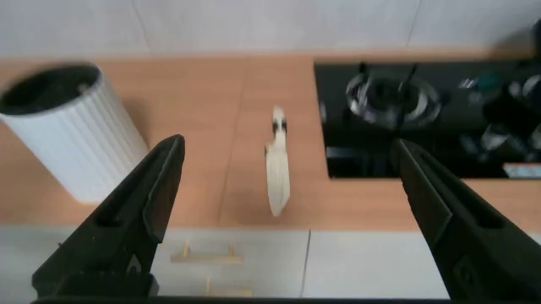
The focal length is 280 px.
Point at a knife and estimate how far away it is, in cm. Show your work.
Position in the image: (275, 149)
Edges: (266, 161), (288, 160)
Size in the image = √((288 - 266)² + (161 - 160)²) = 22 px
True size ≈ 4.1 cm
Distance from the camera = focal length × true size / size in the image = 280 × 4.1 / 22 = 52.2 cm
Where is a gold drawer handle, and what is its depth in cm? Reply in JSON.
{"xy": [183, 257], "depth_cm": 58.5}
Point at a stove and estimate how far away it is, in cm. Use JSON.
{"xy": [459, 106], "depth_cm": 64.7}
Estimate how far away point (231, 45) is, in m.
0.850
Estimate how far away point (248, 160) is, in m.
0.560
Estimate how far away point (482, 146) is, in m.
0.566
